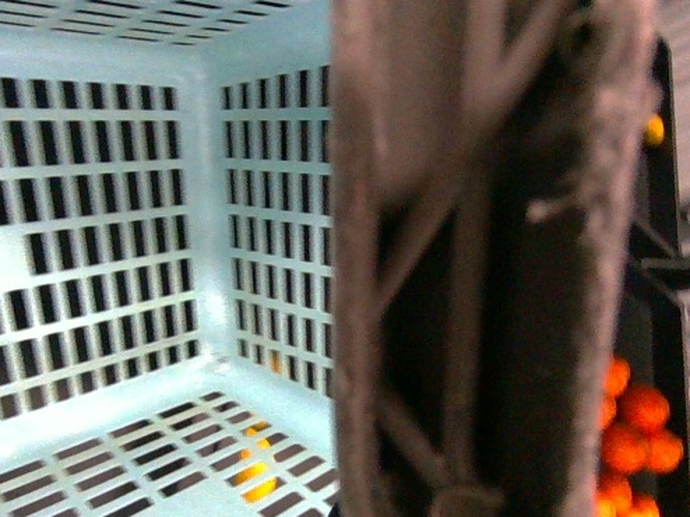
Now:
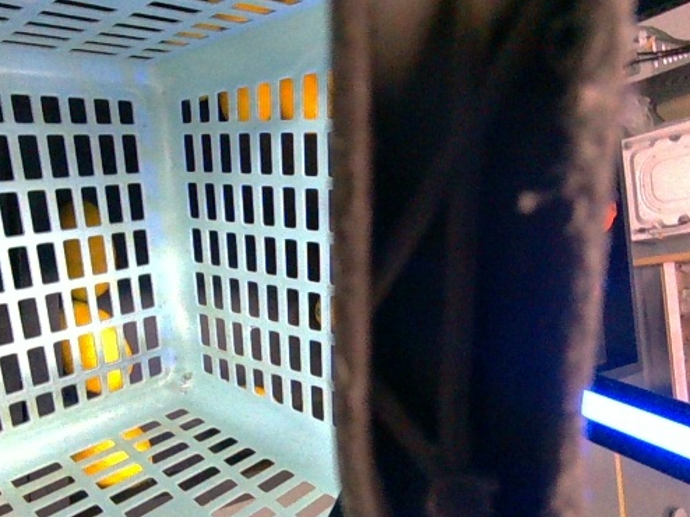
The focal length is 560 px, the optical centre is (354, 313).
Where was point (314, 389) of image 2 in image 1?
out of view
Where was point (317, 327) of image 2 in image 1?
hidden
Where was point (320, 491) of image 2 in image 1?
out of view
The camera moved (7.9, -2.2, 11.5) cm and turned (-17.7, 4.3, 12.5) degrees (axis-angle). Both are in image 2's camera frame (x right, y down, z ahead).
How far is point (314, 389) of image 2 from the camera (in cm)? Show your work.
In image 1: out of view, so can't triangulate
Depth ≈ 29.3 cm
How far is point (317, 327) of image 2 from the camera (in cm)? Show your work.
In image 1: hidden, so can't triangulate
Depth ≈ 28.1 cm
